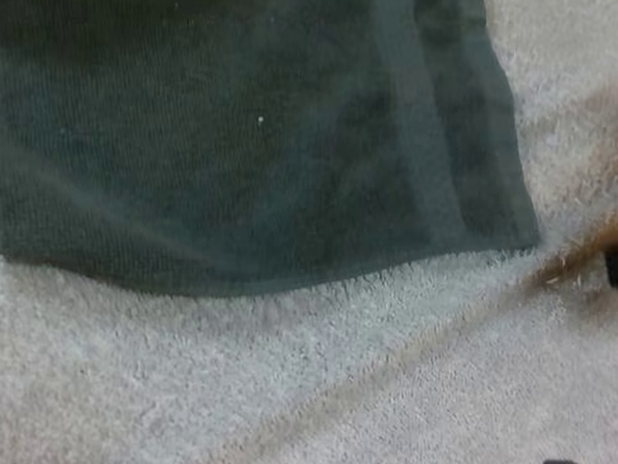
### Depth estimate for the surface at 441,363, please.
Roughly 367 mm

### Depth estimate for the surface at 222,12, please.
Roughly 373 mm

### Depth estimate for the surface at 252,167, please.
Roughly 358 mm

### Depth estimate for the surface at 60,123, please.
Roughly 335 mm

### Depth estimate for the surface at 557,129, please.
Roughly 422 mm

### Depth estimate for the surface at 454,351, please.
Roughly 371 mm

